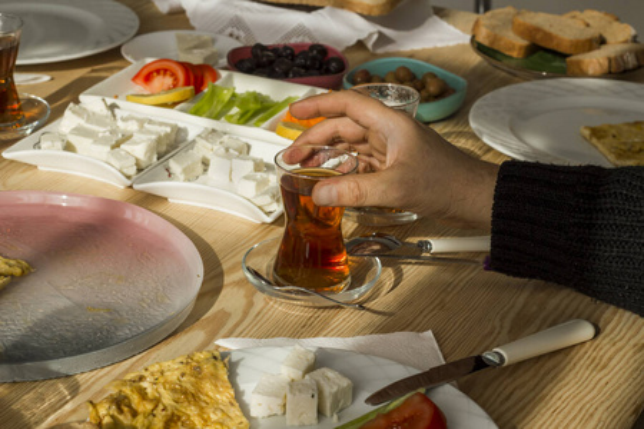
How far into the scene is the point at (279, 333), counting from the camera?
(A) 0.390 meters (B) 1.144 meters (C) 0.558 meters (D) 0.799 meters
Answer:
(D) 0.799 meters
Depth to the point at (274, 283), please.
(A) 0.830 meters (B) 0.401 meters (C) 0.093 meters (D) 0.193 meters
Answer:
(A) 0.830 meters
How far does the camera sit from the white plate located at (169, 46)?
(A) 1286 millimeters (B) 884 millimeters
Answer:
(A) 1286 millimeters
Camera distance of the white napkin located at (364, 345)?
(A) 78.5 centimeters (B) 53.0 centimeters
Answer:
(A) 78.5 centimeters
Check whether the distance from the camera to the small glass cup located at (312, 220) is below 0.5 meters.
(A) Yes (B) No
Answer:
(B) No
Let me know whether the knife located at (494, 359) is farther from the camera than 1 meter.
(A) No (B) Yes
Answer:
(A) No
